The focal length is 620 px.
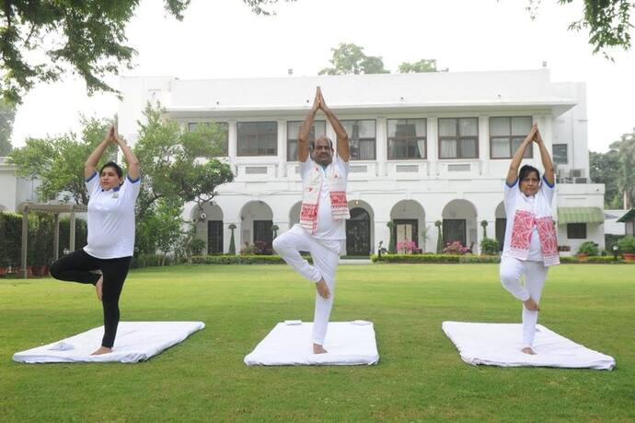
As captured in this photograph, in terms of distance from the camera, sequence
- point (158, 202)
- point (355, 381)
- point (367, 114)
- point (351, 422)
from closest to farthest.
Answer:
1. point (351, 422)
2. point (355, 381)
3. point (158, 202)
4. point (367, 114)

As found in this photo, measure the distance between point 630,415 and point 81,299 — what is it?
30.6 ft

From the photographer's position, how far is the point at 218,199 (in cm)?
3291

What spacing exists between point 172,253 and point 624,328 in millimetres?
24451

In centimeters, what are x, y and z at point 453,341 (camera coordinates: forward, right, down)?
(609, 134, 128)

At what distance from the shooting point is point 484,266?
2439 centimetres

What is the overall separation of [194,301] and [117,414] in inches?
265

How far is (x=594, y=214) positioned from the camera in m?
31.7

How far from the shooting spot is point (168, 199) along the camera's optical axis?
84.2 ft

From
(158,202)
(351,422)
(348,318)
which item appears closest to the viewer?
(351,422)

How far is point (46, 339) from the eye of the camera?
643 centimetres

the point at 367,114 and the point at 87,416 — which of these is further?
the point at 367,114

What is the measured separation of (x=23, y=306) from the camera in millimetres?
9617

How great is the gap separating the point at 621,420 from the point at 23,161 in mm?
25303

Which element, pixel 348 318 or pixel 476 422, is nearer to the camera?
pixel 476 422

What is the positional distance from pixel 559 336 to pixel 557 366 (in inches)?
56.8

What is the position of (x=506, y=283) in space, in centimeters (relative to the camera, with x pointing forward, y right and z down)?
(555, 170, 65)

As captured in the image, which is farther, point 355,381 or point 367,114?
point 367,114

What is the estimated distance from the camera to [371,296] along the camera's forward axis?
11477 mm

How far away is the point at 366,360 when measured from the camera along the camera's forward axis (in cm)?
514

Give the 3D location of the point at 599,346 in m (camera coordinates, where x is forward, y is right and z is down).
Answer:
(6.07, 2.77, 1.32)

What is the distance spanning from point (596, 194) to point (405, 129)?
1065 cm

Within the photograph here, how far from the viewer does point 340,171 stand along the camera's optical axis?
5.73 meters
